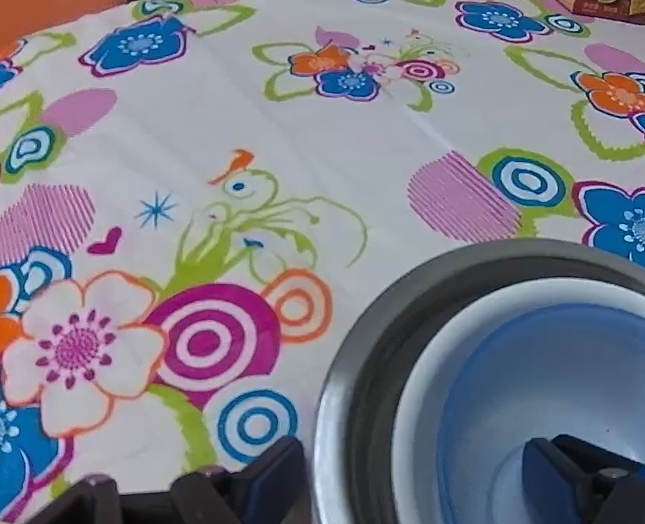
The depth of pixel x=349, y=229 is 22 centimetres.
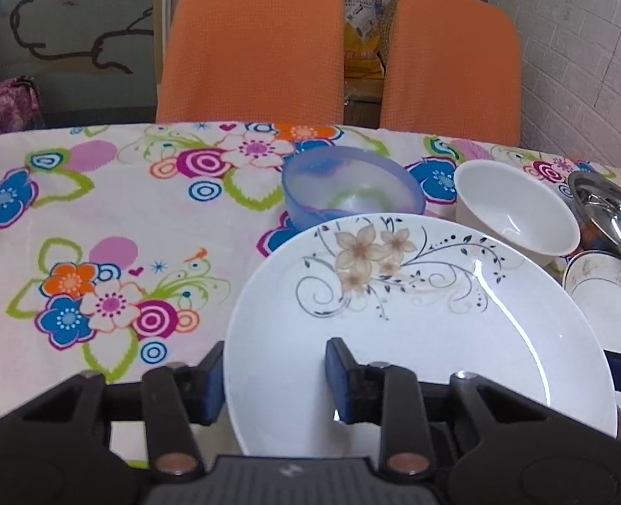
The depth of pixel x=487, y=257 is 20 centimetres.
